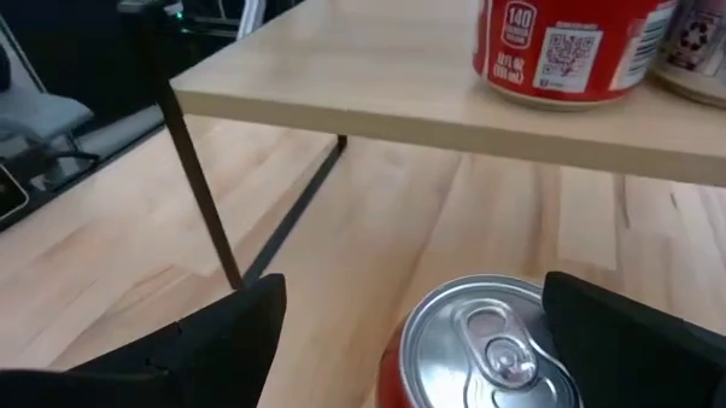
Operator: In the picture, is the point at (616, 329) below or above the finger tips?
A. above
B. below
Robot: B.
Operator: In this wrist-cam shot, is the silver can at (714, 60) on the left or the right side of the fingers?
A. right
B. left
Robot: A.
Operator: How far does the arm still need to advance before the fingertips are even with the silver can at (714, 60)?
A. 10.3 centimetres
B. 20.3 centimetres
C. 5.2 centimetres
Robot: C.
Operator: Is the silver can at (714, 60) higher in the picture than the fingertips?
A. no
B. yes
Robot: B.
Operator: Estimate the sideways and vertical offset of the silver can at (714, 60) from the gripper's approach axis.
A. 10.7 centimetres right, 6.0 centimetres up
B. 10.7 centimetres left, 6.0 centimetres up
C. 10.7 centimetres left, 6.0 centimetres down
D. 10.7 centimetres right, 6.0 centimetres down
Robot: A.
